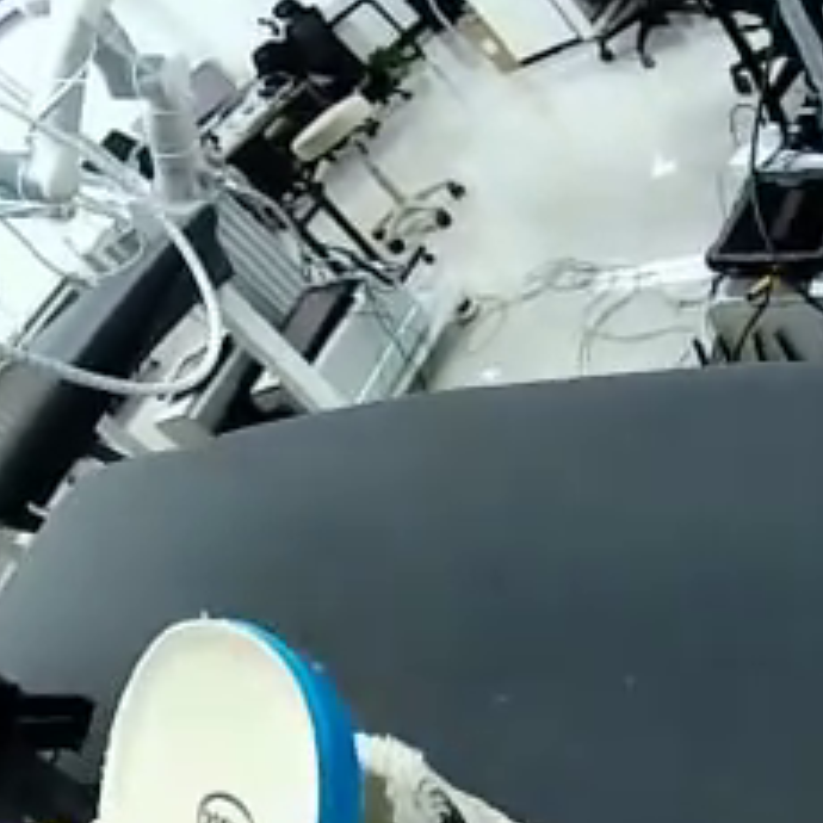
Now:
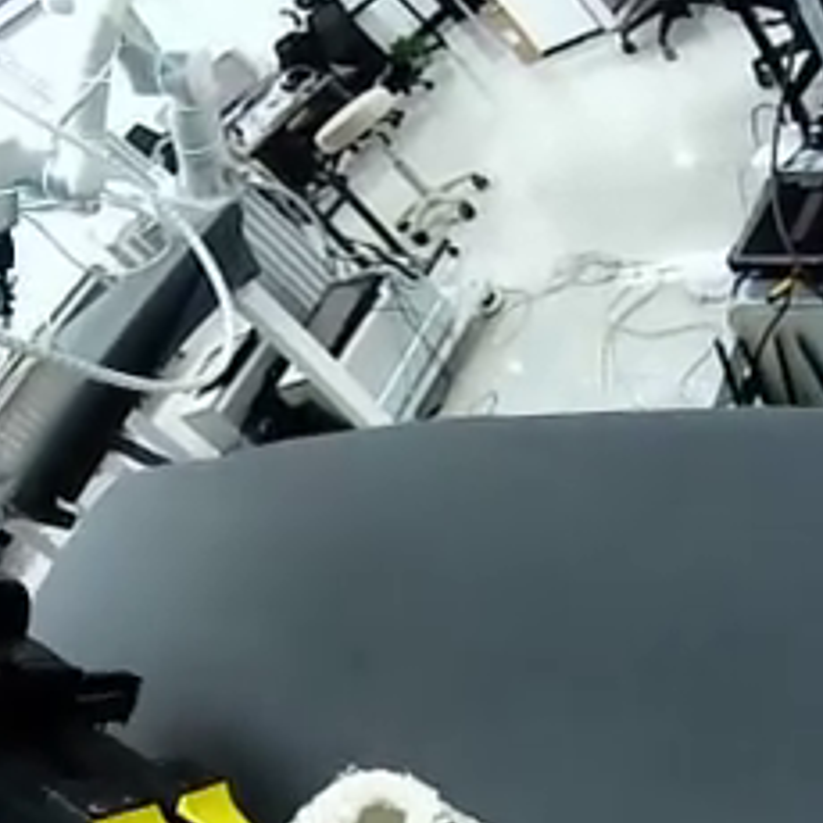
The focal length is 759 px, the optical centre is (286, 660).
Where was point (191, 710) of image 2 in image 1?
hidden
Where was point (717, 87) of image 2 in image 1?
[695, 95]
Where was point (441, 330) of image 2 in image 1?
[416, 336]
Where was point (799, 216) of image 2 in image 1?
[779, 214]
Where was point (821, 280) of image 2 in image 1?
[801, 277]
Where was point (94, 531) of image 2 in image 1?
[57, 532]
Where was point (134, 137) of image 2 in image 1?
[110, 143]
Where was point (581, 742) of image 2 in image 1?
[578, 711]
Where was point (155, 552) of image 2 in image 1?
[121, 541]
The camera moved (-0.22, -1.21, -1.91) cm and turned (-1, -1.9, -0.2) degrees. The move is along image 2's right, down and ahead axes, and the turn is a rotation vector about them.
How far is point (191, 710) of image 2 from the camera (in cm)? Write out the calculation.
Same point in image 1: hidden, so can't triangulate
Estimated depth ≈ 33.7 cm
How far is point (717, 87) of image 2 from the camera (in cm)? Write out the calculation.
Same point in image 1: (695, 95)
Lens distortion: too large to triangulate
Estimated depth ≈ 163.7 cm
